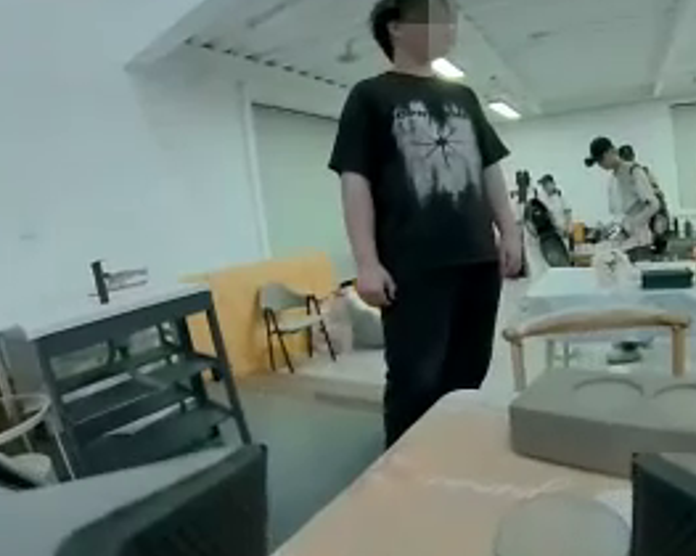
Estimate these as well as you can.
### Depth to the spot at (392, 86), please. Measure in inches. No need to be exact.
40 in

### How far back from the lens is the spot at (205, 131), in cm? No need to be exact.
322 cm

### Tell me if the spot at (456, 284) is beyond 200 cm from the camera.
no

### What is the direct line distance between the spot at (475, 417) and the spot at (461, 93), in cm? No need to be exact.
97 cm

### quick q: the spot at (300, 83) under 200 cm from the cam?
no

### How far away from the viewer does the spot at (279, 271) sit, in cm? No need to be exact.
363 cm

